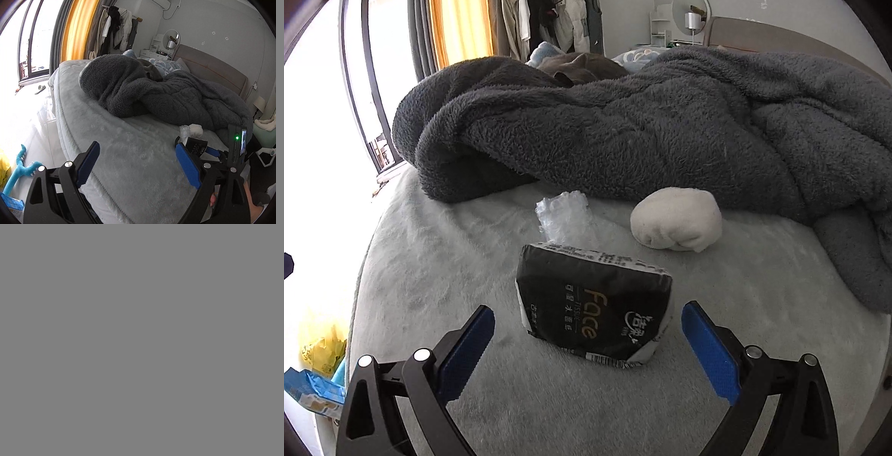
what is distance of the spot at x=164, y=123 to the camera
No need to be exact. 360 mm.
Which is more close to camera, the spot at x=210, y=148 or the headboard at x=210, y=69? The spot at x=210, y=148.
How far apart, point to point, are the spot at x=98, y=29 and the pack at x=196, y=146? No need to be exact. 1745 mm.
